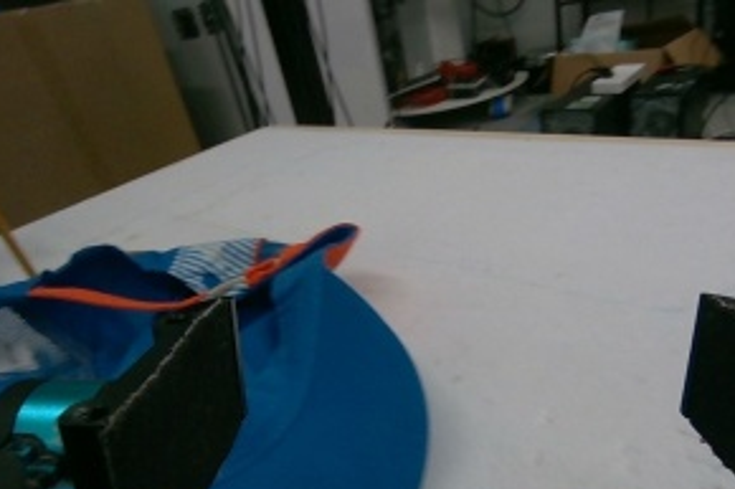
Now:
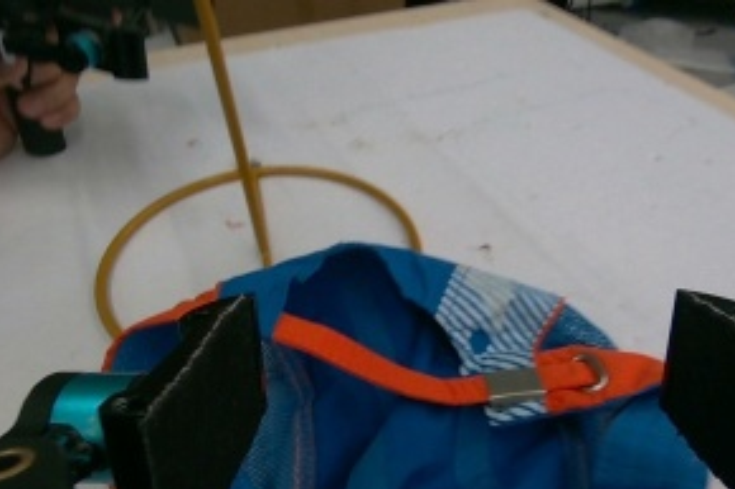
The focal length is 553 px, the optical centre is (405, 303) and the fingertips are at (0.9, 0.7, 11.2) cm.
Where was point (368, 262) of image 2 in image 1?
[113, 259]
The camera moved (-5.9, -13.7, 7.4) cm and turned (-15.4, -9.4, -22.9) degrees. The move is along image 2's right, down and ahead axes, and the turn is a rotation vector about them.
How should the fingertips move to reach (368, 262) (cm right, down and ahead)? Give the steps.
In image 1: (113, 259)
Lens distortion: small
Corrected for the turn = (113, 259) rotated by (15.4, 9.4, 22.9) degrees = (269, 17)
Shift in y = 17 - 262 = -245 px
Pixels from centre = 17 - 303 = -286 px
Depth = (focal length × move down - pixels from centre × move ahead) / shift = (553 × (-13.7) - (-286) × 7.4) / (-245) = (-7576.1 - (-2116.4)) / (-245) = -5459.7 / (-245) = 22.3 cm
Right of the camera = (x - centre x) × depth / focal length = (368 - 405) × 22.3 / 553 = -1.5 cm
Down from the camera = (y - centre y) × depth / focal length = (262 - 303) × 22.3 / 553 = -1.7 cm
From the fingertips = (right, down, depth) - fingertips = (-1.5, -1.7, 22.3) - (0.9, 0.7, 11.2) = (-2.4, -2.4, 11.1) cm
If I closed now, would that point be between the fingertips? no
